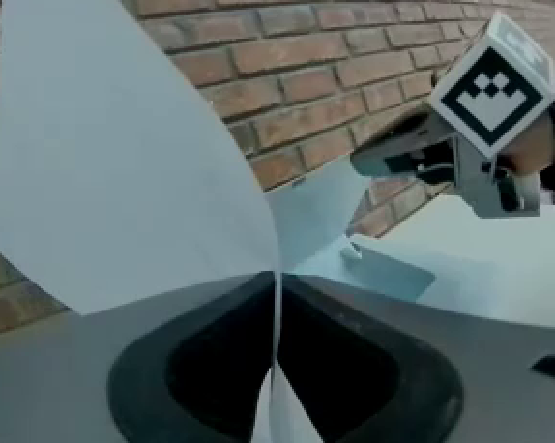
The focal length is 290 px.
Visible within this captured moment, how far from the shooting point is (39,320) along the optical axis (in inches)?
13.20

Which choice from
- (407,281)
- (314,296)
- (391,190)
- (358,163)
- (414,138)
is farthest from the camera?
(391,190)

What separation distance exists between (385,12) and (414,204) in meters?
0.430

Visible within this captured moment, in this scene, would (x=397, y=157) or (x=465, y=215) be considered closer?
(x=397, y=157)

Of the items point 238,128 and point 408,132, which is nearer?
point 408,132

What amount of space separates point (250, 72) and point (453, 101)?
0.315m

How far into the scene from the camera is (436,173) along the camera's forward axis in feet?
0.906

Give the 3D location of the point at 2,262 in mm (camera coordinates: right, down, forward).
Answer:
(-345, 75, 299)

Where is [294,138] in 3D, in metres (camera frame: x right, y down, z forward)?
(0.029, -0.133, 0.456)

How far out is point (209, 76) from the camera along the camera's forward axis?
0.374 m

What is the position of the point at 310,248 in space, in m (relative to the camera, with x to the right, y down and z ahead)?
(0.056, 0.047, 0.511)

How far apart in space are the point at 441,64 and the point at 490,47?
2.039ft

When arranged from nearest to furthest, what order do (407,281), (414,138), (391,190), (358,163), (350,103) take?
(414,138) < (358,163) < (407,281) < (350,103) < (391,190)

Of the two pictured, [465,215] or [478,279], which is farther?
[465,215]

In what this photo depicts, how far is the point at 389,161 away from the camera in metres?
0.267

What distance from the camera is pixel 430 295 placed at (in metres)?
0.319

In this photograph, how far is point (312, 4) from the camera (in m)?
0.421

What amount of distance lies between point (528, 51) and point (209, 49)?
1.254ft

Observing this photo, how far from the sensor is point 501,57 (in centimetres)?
13.9

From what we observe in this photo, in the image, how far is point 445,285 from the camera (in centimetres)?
32.4

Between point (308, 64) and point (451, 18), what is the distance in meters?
0.554

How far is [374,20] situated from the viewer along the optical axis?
49.2cm

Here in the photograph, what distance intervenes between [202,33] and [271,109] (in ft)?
0.520
